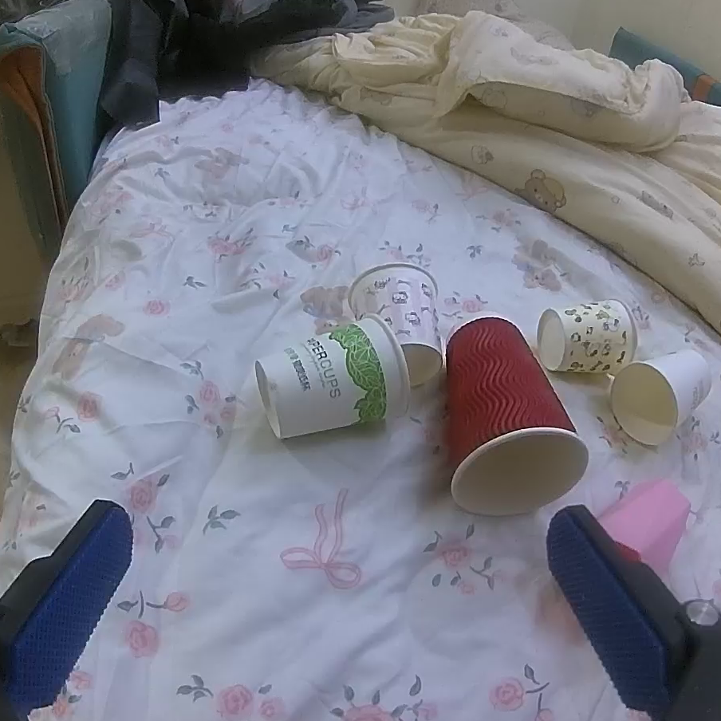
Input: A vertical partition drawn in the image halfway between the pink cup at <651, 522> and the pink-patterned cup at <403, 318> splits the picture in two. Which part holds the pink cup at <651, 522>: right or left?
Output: Right.
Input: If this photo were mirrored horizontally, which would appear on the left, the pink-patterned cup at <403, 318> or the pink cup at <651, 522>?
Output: The pink cup.
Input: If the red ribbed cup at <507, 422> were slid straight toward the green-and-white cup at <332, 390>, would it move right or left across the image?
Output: Left.
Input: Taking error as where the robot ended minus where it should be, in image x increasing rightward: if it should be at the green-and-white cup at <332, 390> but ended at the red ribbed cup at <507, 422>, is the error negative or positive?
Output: Positive.
